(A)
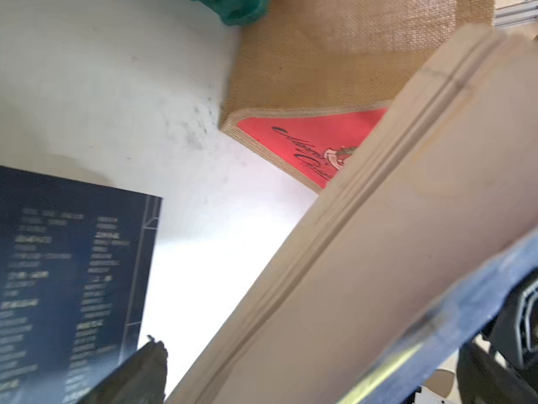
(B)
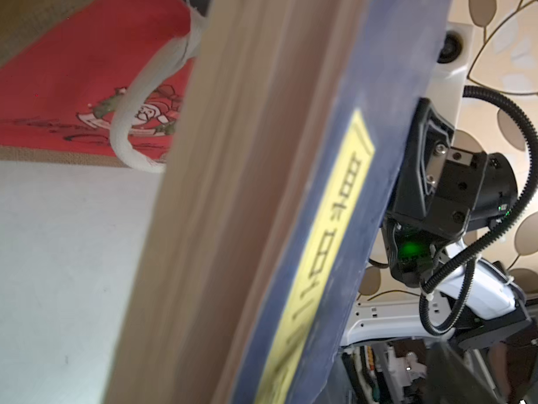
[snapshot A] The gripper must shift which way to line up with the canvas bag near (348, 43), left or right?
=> Right, no doubt.
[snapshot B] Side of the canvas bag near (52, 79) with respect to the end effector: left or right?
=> Left, judging by the image.
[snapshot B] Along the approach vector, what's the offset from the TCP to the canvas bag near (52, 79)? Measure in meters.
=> About 0.153 metres along the axis.
